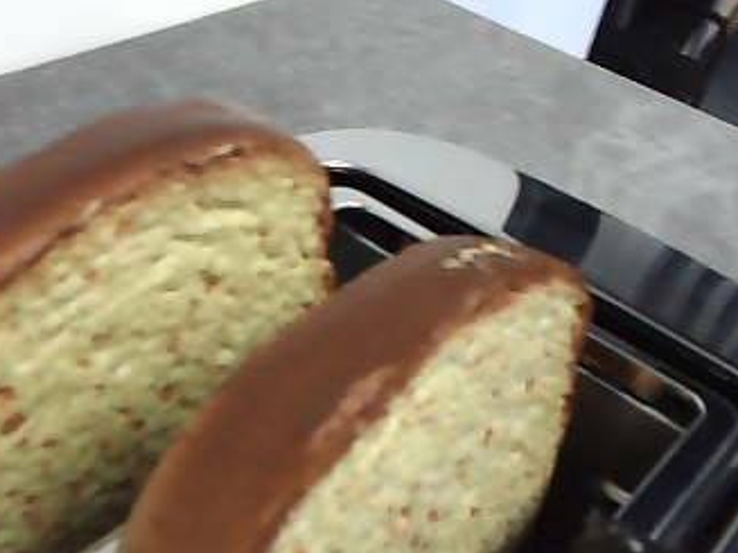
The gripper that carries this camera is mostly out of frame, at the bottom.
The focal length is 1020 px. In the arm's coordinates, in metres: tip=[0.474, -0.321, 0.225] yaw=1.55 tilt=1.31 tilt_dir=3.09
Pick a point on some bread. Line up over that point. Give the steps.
Bread: at (337, 522)
Where the gripper would land: (273, 549)
Offset right in the image ≈ 0.007 m
Offset up in the image ≈ -0.003 m
Image right, in the arm's axes = (cos(yaw), sin(yaw)) = (cos(1.55), sin(1.55)) = (0.021, 1.000)
Image up, in the arm's axes = (-sin(yaw), cos(yaw)) = (-1.000, 0.021)
Move = offset right · image right + offset up · image up = 0.007 · (0.021, 1.000) + (-0.003) · (-1.000, 0.021) = (0.003, 0.007) m
New position = tip + move = (0.474, -0.321) + (0.003, 0.007) = (0.477, -0.314) m
Length of the move = √(0.003² + 0.007²) = 0.008 m
Lined up already (within 0.02 m)? 0.008 < 0.02, so yes
